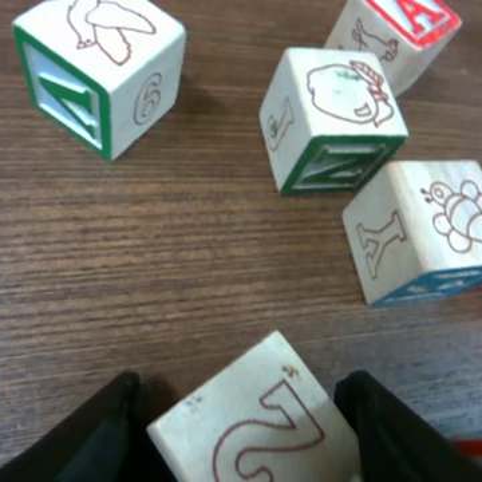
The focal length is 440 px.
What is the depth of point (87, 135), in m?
0.123
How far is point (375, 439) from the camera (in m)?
0.073
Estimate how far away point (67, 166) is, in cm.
12.3
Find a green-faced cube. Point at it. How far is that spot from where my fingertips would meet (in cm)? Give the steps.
Where the fingertips would meet: at (242, 396), depth ≈ 9.5 cm
Green-faced cube: at (334, 129), depth ≈ 11.3 cm
Ahead = object depth - fingertip depth = 11.3 - 9.5 = 1.8 cm
Right of the fingertips ≈ 2.4 cm
Down from the fingertips ≈ -6.3 cm
Total distance = sqrt(ahead^2 + right^2 + down^2) = sqrt(1.8^2 + 2.4^2 + (-6.3)^2) = 7.0 cm
